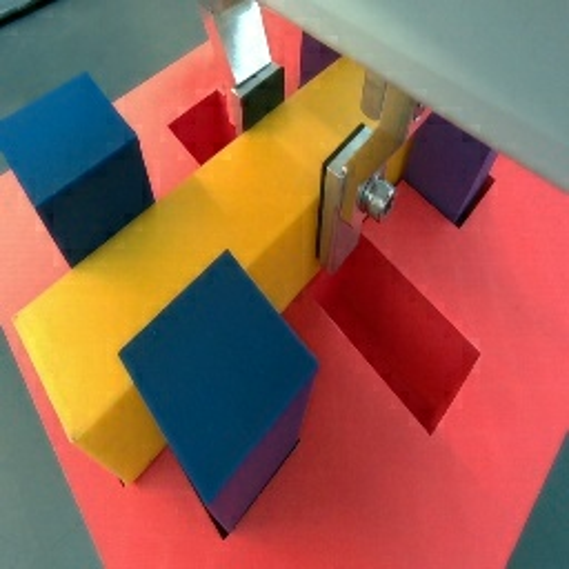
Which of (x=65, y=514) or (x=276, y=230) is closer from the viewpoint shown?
(x=276, y=230)

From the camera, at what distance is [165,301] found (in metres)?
0.097

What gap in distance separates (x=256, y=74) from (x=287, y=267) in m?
0.056

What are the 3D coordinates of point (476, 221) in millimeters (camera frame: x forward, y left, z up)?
(158, -91, 22)

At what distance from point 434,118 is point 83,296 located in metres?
0.139

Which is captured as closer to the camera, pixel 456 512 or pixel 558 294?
pixel 456 512

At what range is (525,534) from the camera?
15.7cm

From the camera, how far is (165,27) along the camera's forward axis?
31.4 cm

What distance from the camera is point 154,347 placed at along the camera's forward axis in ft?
0.242

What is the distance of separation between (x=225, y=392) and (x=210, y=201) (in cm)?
5.8

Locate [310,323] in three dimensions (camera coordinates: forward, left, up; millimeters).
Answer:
(137, -13, -12)

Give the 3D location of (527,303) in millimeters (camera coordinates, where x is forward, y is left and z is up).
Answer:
(142, -103, -6)

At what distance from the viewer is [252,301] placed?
0.078 meters

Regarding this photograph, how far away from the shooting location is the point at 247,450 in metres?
0.067

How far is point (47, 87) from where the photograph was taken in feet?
0.913

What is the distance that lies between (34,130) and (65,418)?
62 millimetres

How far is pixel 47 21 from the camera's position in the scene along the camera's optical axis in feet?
1.037

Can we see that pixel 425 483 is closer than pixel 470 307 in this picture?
Yes

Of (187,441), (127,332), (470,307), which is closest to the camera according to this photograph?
(187,441)

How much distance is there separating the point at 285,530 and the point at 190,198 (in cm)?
8.5

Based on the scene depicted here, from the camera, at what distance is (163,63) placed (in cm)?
29.2

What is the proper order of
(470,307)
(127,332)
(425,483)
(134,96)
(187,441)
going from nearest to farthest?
(187,441)
(127,332)
(425,483)
(470,307)
(134,96)

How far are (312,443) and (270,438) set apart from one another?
49mm
